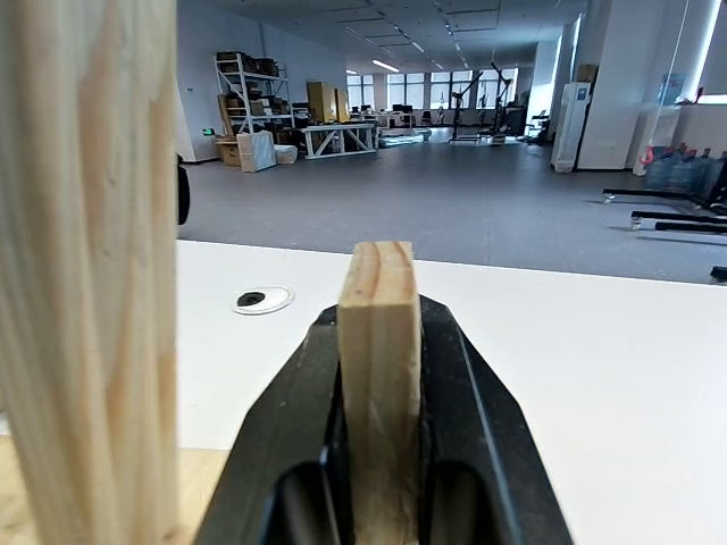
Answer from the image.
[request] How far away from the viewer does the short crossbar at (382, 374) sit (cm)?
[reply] In camera coordinates, the short crossbar at (382, 374) has a depth of 5.6 centimeters.
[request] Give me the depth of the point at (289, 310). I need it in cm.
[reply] The z-distance from the camera to the point at (289, 310) is 29.8 centimeters.
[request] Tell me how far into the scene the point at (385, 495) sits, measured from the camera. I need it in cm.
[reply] Judging by eye, the point at (385, 495) is 6.2 centimeters from the camera.
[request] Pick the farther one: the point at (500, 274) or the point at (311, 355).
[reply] Of the point at (500, 274) and the point at (311, 355), the one farther from the camera is the point at (500, 274).
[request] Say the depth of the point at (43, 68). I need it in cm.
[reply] Judging by eye, the point at (43, 68) is 4.7 centimeters from the camera.
